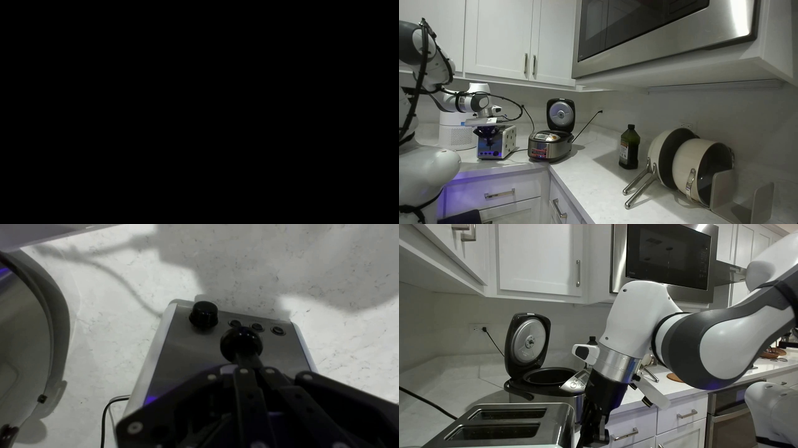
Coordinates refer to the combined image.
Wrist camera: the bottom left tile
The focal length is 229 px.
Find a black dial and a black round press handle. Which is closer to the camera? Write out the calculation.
Black dial: pixel (204, 314), depth ≈ 21.9 cm
Black round press handle: pixel (241, 343), depth ≈ 16.7 cm
Compare the depths: 16.7 < 21.9
Closer to the camera: black round press handle
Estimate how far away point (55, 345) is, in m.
0.341
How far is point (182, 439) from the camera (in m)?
0.097
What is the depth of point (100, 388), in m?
0.397
